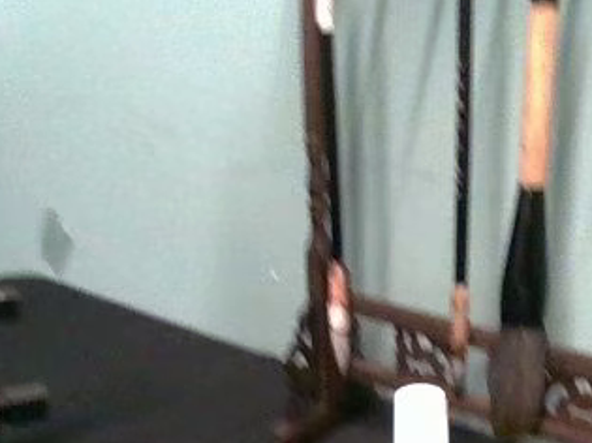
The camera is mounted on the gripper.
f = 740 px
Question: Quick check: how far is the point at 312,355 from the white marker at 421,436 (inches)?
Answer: approximately 12.7 inches

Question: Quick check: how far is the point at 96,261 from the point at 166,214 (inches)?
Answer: approximately 5.4 inches

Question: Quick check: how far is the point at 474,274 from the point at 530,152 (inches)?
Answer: approximately 5.6 inches

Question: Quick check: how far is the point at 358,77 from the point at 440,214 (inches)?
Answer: approximately 4.2 inches

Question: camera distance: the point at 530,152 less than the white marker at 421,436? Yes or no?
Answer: no

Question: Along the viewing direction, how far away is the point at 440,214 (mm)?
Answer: approximately 478 millimetres

